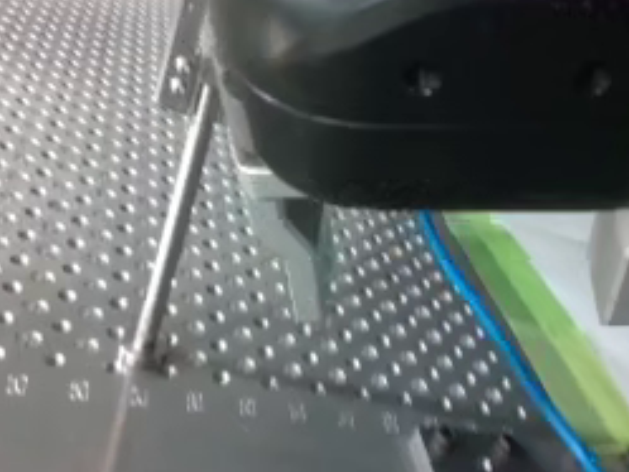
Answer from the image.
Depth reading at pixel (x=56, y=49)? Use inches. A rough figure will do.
22
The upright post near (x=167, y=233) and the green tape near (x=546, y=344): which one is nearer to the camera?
upright post
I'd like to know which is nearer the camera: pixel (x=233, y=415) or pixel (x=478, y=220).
pixel (x=233, y=415)
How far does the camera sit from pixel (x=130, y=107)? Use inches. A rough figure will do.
20
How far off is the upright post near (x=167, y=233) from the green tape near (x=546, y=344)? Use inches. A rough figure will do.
9
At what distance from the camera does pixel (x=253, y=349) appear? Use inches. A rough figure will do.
13
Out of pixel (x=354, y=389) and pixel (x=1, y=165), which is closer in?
pixel (x=354, y=389)
